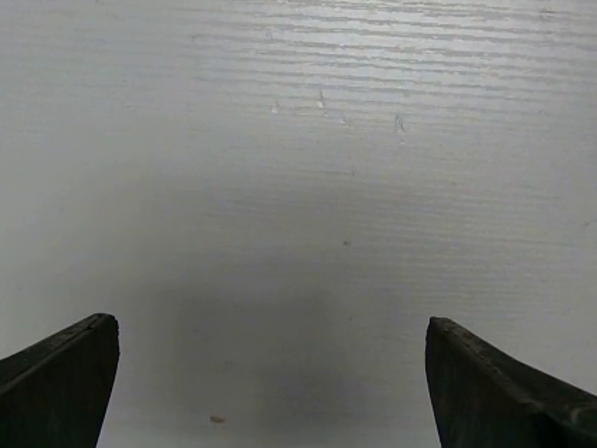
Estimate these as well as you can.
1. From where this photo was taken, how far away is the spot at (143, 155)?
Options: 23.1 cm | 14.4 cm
23.1 cm
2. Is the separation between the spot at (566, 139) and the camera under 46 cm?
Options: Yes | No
Yes
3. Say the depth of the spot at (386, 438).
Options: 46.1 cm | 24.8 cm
24.8 cm
